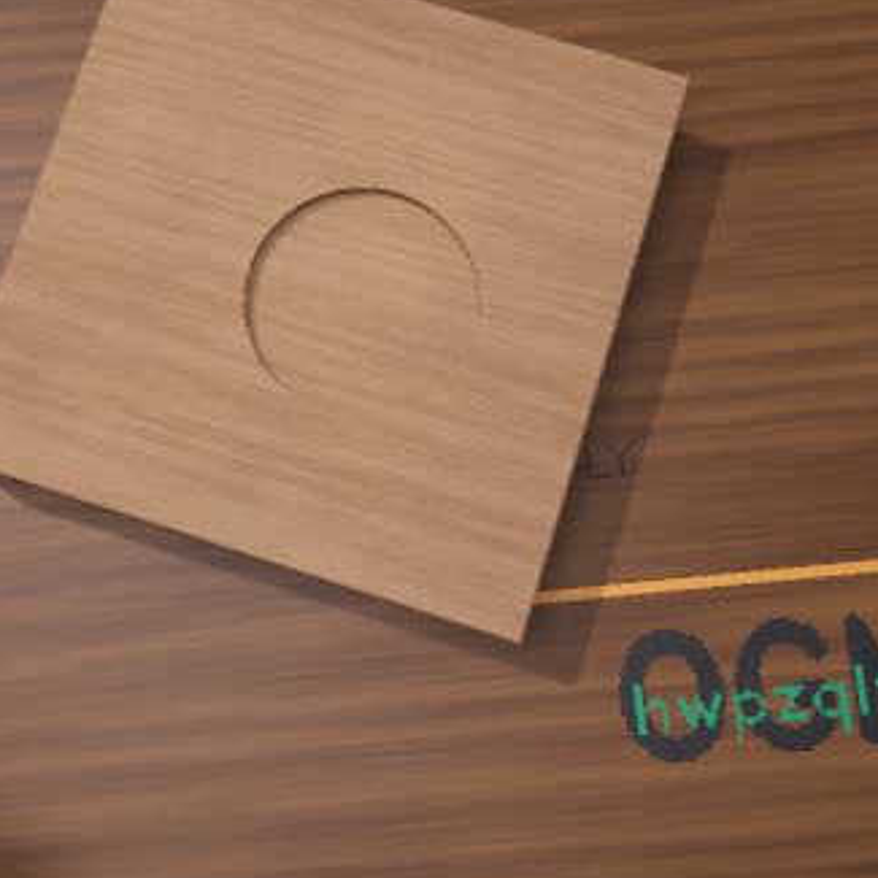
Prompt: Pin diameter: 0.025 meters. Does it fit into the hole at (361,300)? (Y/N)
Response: Y

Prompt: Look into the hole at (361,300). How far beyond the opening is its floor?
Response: 0.003 meters

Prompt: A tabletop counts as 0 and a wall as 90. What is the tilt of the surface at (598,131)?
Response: 0°

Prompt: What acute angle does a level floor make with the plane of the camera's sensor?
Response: 9°

